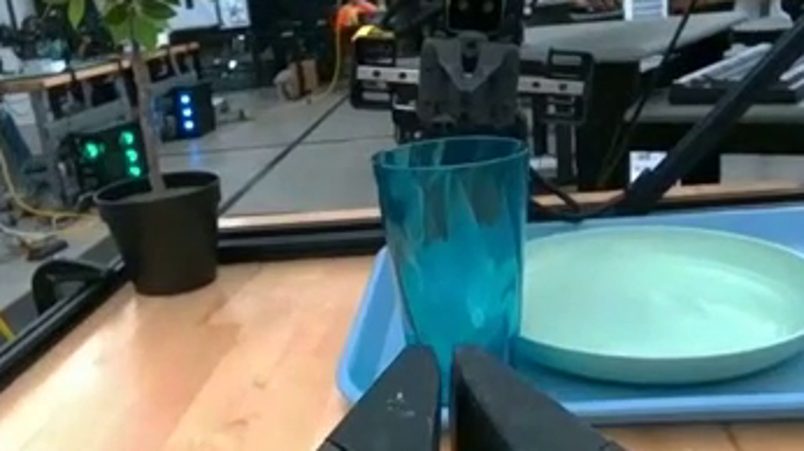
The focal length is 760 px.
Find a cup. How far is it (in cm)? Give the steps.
Pixel: (451, 180)
Edge pixels: (394, 266), (520, 245)
Size in the image = sqrt((520 - 394)^2 + (266 - 245)^2) = 128 px
Real size: about 7.3 cm
Depth = focal length * real size / size in the image = 760 * 7.3 / 128 = 43.3 cm
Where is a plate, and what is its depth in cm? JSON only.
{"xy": [658, 305], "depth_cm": 56.6}
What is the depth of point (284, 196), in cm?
427.1
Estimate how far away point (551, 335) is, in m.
0.533
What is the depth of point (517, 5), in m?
0.584
